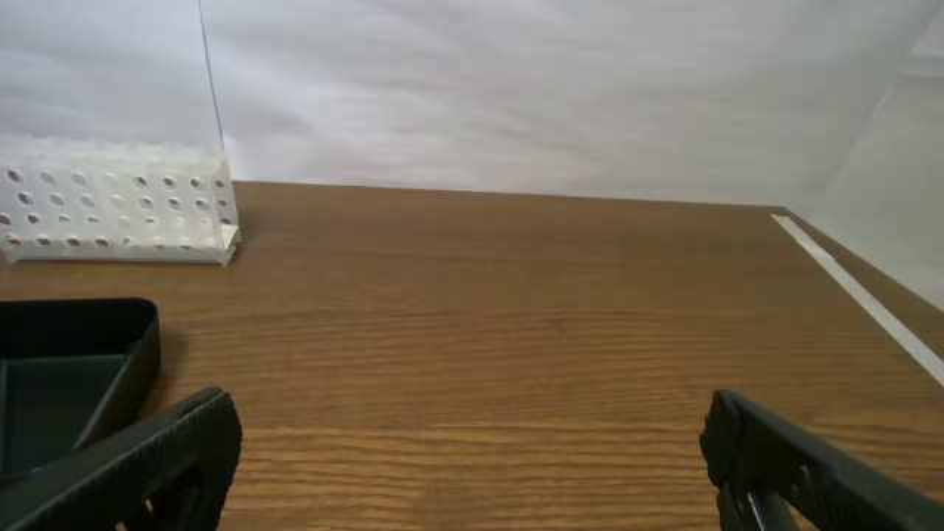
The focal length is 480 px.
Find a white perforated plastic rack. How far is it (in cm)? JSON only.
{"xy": [103, 199], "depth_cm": 40.0}
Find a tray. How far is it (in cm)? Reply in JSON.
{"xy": [80, 345], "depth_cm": 32.0}
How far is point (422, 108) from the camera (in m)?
0.577
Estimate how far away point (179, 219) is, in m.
0.416
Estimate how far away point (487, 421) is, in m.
0.317
